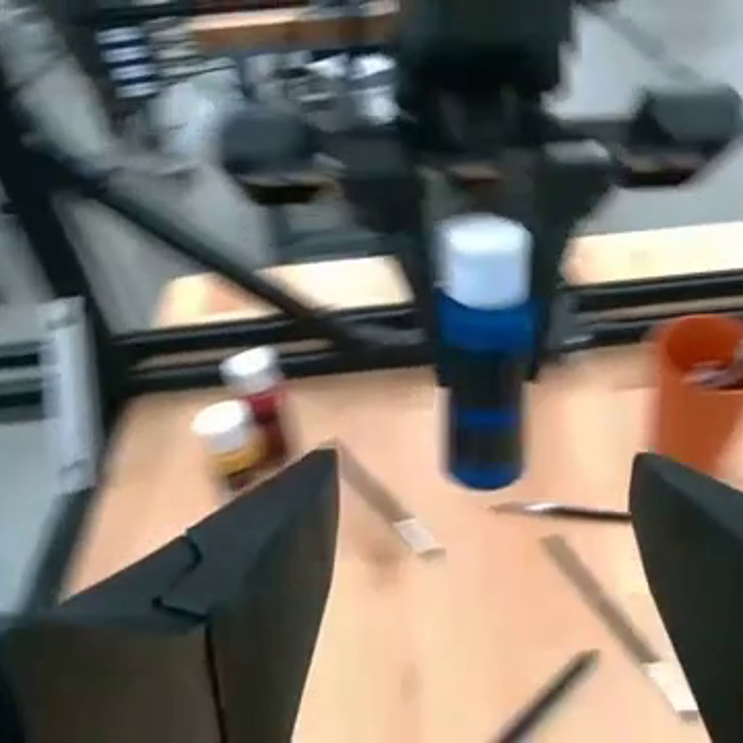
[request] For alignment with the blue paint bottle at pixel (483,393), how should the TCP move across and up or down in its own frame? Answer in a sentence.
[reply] Aligning the claw with the blue paint bottle at pixel (483,393) in gripper coordinates takes 0.8 centimeters to the right and 3.6 centimeters down.
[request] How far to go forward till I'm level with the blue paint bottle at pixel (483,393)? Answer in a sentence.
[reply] Measured along the approach axis, the fingertips are short of the blue paint bottle at pixel (483,393) by 12.2 centimeters.
